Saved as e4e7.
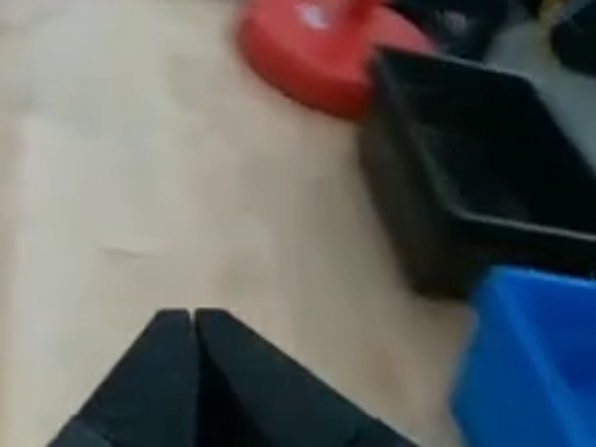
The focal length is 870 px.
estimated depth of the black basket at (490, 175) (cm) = 57
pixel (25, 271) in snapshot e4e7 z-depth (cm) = 38
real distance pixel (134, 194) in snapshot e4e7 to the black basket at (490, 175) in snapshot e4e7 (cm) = 23
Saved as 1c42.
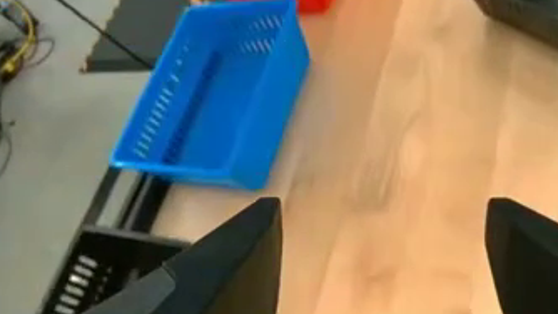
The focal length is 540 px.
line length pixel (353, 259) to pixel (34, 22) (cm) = 275
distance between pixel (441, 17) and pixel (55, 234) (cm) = 173
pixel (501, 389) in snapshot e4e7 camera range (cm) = 38
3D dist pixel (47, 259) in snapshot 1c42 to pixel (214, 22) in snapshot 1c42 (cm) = 159
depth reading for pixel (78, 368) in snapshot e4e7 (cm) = 36
